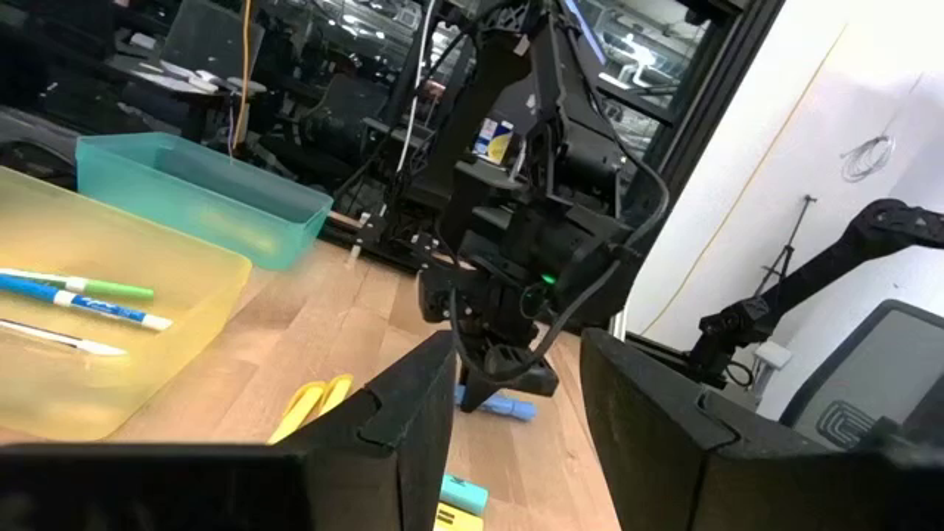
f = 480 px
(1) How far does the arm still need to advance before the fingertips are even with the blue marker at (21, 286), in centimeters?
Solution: 22.5 cm
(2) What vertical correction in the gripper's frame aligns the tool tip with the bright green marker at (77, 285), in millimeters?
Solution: down 85 mm
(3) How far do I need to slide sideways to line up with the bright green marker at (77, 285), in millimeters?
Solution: left 331 mm
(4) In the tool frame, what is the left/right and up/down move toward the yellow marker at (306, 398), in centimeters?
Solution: left 14.3 cm; down 16.5 cm
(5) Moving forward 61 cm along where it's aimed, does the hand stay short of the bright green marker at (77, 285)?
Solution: no
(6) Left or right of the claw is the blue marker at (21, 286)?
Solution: left
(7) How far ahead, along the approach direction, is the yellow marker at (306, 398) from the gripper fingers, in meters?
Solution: 0.216 m
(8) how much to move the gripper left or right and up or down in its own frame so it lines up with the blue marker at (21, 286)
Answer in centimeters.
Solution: left 34.6 cm; down 7.5 cm
